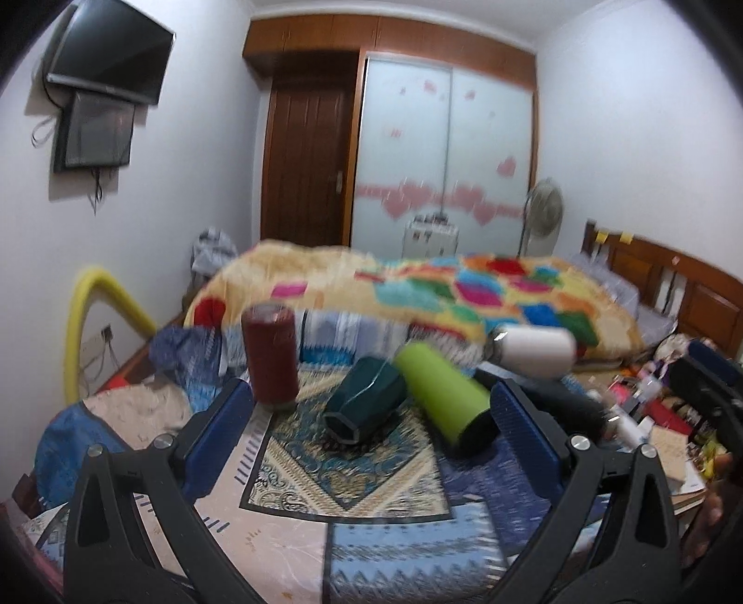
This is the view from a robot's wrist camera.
Is the dark green faceted cup at (365,403)'s width under 4.4 inches? Write 1 for yes and 0 for no. 1
checking depth order, the patterned cloth or the dark green faceted cup at (365,403) nearer the camera? The patterned cloth
Could you work out the distance between the red cup at (270,356) and the lime green bottle at (448,400)? 7.5 inches
Quick one: depth of the red cup at (270,356)? 11.0 inches
